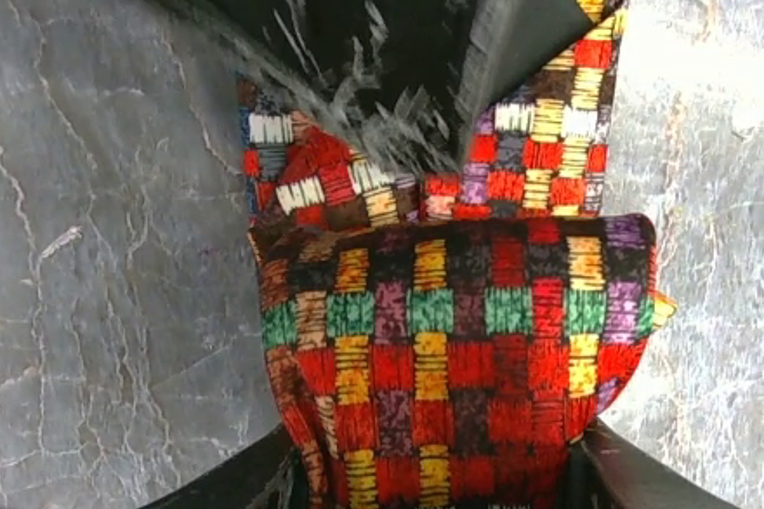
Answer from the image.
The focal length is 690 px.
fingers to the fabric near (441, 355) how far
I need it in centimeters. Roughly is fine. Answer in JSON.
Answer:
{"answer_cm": 5}
